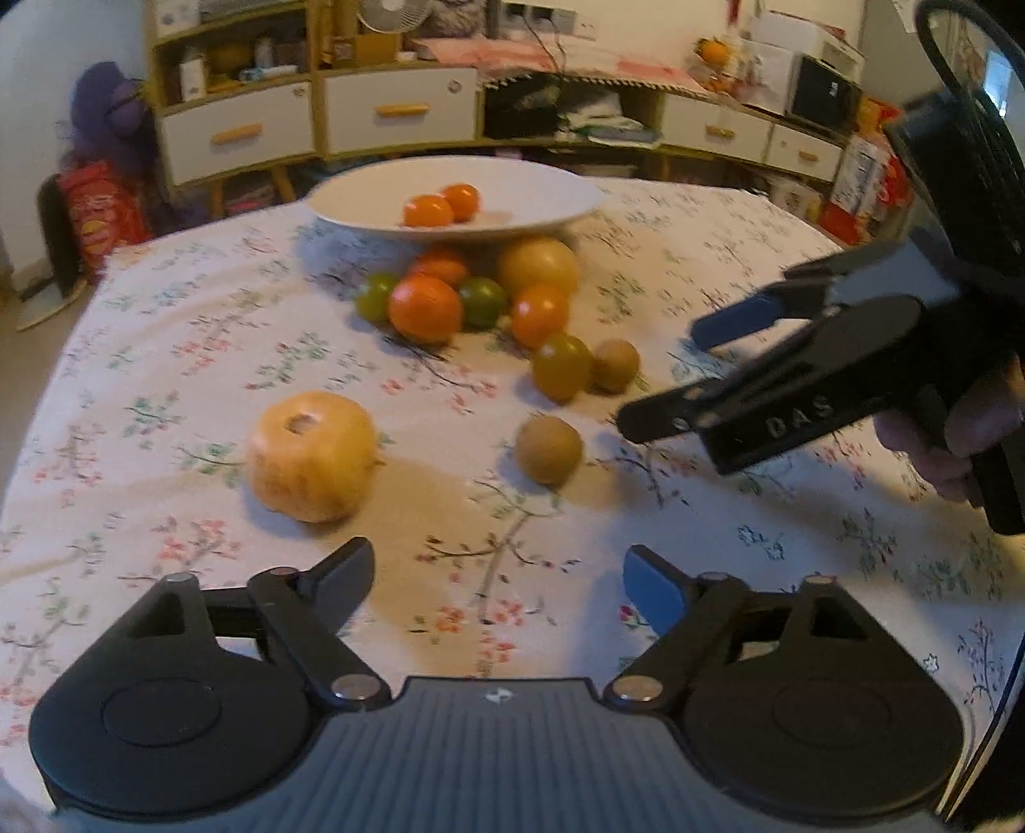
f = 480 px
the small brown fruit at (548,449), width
27 mm
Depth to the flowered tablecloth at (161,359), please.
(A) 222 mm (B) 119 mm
A
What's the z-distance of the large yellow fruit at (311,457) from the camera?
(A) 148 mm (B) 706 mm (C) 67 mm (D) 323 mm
A
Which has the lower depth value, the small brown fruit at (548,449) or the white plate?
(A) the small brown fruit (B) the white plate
A
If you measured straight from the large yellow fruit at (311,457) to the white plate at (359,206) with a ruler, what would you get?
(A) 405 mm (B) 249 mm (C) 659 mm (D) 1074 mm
B
